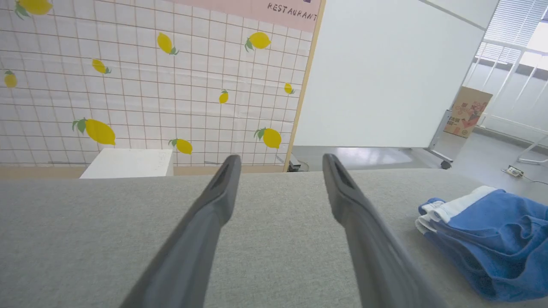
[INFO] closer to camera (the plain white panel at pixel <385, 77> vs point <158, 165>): point <158, 165>
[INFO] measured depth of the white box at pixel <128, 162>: 66.1 cm
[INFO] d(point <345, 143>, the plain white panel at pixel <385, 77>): 41.4 cm
